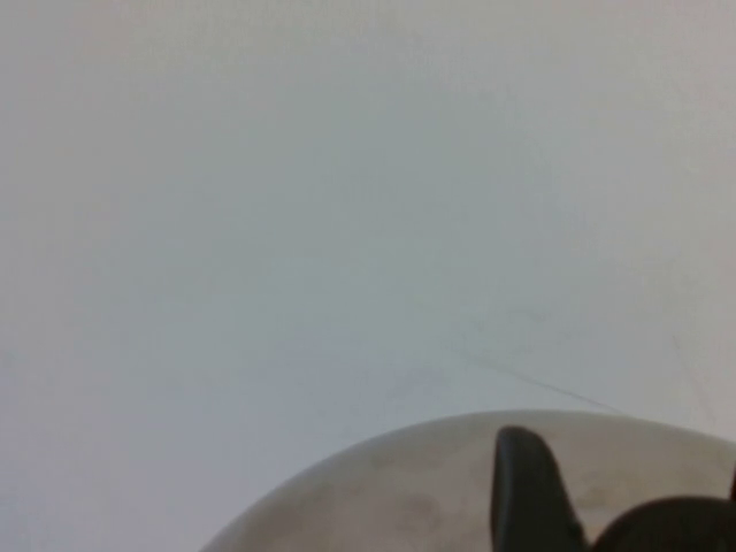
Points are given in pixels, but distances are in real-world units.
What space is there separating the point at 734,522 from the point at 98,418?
19.08 inches

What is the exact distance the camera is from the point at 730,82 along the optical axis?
1.198ft

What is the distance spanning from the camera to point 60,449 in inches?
21.32

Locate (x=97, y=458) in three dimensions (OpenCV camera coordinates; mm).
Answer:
(-205, 128, 537)

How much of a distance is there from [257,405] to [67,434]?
15.8 cm

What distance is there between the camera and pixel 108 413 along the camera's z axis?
52.1cm

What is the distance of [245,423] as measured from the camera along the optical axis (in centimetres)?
50.1

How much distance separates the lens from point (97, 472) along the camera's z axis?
54.1 centimetres

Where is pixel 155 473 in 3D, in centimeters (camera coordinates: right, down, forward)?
(-15.9, 13.8, 53.1)

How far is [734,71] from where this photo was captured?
36.3cm

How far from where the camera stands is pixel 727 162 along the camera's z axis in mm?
378

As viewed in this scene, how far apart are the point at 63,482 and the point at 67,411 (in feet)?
0.214

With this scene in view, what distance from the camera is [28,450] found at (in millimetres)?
549

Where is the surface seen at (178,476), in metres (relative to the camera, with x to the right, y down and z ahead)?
(-0.141, 0.139, 0.528)

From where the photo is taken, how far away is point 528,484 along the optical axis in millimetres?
94
